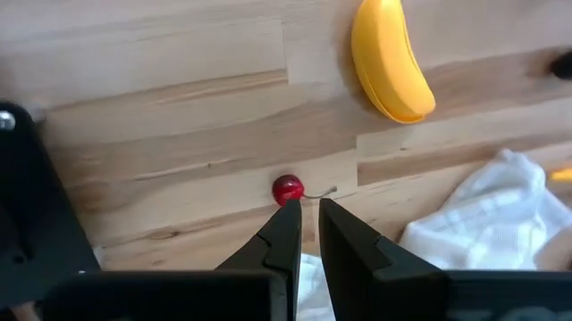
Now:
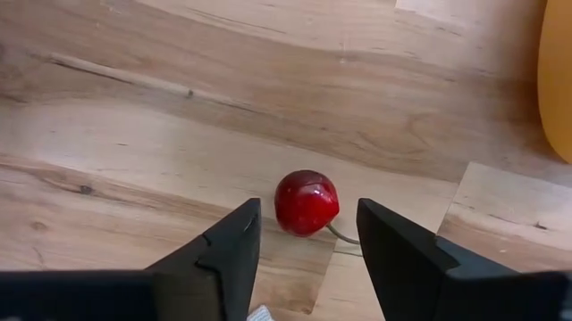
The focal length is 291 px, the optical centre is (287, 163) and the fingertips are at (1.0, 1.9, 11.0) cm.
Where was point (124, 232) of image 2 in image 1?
[202, 245]
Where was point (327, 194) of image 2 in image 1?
[296, 182]
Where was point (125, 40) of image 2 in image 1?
[166, 154]
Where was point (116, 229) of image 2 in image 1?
[197, 246]
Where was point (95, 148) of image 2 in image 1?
[172, 211]
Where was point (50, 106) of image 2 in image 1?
[142, 201]
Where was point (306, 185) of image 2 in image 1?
[285, 183]
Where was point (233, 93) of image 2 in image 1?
[230, 155]
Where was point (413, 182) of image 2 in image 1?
[334, 156]
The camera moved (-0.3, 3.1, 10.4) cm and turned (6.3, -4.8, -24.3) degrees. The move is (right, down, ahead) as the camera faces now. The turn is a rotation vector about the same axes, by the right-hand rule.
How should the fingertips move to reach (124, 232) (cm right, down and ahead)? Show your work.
Same point in image 1: (202, 245)
Lens distortion: small
Corrected for the turn = (202, 245) rotated by (-6.3, 4.8, 24.3) degrees = (192, 239)
Parallax in x = 192 − 124 = 68 px
Pixels from centre = 192 − 287 = -95 px
Depth = (focal length × move right − pixels from centre × move ahead) / parallax = (291 × (-0.3) − (-95) × 10.4) / 68 = (-87.3 − (-988)) / 68 = 900.7 / 68 = 13.2 cm
Right of the camera = (x − centre x) × depth / focal length = (124 − 287) × 13.2 / 291 = -7.4 cm
Down from the camera = (y − centre y) × depth / focal length = (232 − 163) × 13.2 / 291 = 3.1 cm
Offset = (right, down, depth) − fingertips = (-7.4, 3.1, 13.2) − (1.0, 1.9, 11.0) = (-8.4, 1.2, 2.2) cm
Between the fingers? no
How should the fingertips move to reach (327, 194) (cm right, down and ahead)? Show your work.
Same point in image 1: (296, 182)
Lens distortion: small
Corrected for the turn = (296, 182) rotated by (-6.3, 4.8, 24.3) degrees = (305, 221)
Parallax in y = 221 − 194 = 27 px
Pixels from centre = 221 − 163 = 58 px
Depth = (focal length × move down − pixels from centre × move ahead) / parallax = (291 × 3.1 − 58 × 10.4) / 27 = (902.1 − 603.2) / 27 = 298.9 / 27 = 11.1 cm
Right of the camera = (x − centre x) × depth / focal length = (327 − 287) × 11.1 / 291 = 1.5 cm
Down from the camera = (y − centre y) × depth / focal length = (194 − 163) × 11.1 / 291 = 1.2 cm
Offset = (right, down, depth) − fingertips = (1.5, 1.2, 11.1) − (1.0, 1.9, 11.0) = (0.5, -0.7, 0.1) cm
Between the fingers? yes
